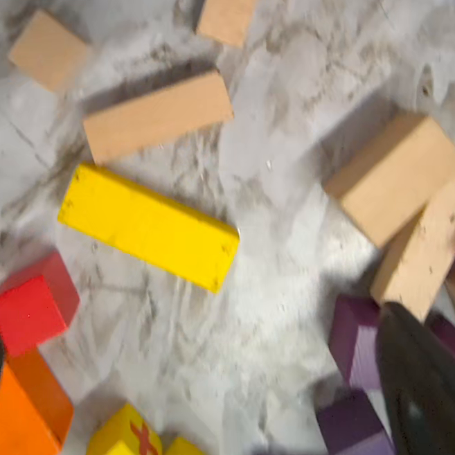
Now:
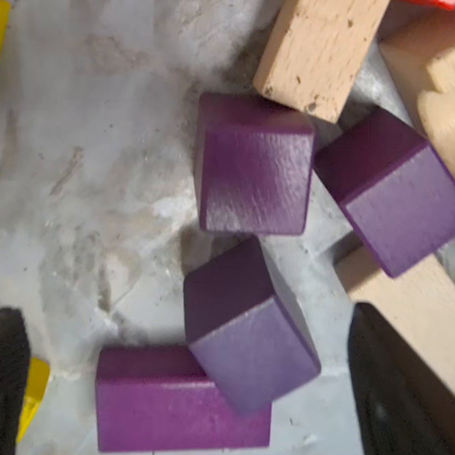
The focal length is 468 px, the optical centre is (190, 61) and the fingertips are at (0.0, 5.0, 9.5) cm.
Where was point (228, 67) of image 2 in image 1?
[355, 280]
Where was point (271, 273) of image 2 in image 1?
[378, 416]
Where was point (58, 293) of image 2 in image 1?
[234, 414]
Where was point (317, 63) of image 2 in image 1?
[412, 289]
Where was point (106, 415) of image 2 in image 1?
out of view
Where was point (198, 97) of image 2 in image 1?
[335, 296]
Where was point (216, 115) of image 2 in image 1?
[355, 315]
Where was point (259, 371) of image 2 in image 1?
out of view
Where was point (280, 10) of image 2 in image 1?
[388, 252]
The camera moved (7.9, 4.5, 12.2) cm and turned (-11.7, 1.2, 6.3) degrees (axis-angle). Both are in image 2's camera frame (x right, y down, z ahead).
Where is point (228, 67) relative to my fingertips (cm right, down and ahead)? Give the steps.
In image 1: (355, 280)
Lens distortion: small
With the camera's turn undone = (355, 280) rotated by (11.7, -1.2, -6.3) degrees = (350, 154)
Parallax in x = 350 - 228 = 122 px
Pixels from centre = 350 - 190 = 160 px
Depth = (focal length * move right - pixels from centre * move ahead) / parallax = (468 * 7.9 - 160 * 12.2) / 122 = (3697.2 - 1952) / 122 = 1745.2 / 122 = 14.3 cm
Right of the camera = (x - centre x) * depth / focal length = (228 - 190) * 14.3 / 468 = 1.2 cm
Down from the camera = (y - centre y) * depth / focal length = (67 - 61) * 14.3 / 468 = 0.2 cm
Offset = (right, down, depth) - fingertips = (1.2, 0.2, 14.3) - (0.0, 5.0, 9.5) = (1.2, -4.8, 4.8) cm
If I closed now, would that point be between the fingertips? no
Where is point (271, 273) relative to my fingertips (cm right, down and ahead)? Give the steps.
In image 1: (378, 416)
Lens distortion: small
With the camera's turn undone = (378, 416) rotated by (11.7, -1.2, -6.3) degrees = (374, 264)
Parallax in x = 374 - 271 = 103 px
Pixels from centre = 374 - 190 = 184 px
Depth = (focal length * move right - pixels from centre * move ahead) / parallax = (468 * 7.9 - 184 * 12.2) / 103 = (3697.2 - 2244.8) / 103 = 1452.4 / 103 = 14.1 cm
Right of the camera ~ 2.5 cm
Down from the camera ~ 6.0 cm
Offset = (right, down, depth) - fingertips = (2.5, 6.0, 14.1) - (0.0, 5.0, 9.5) = (2.5, 1.0, 4.6) cm
If I closed now, would that point be between the fingertips? no
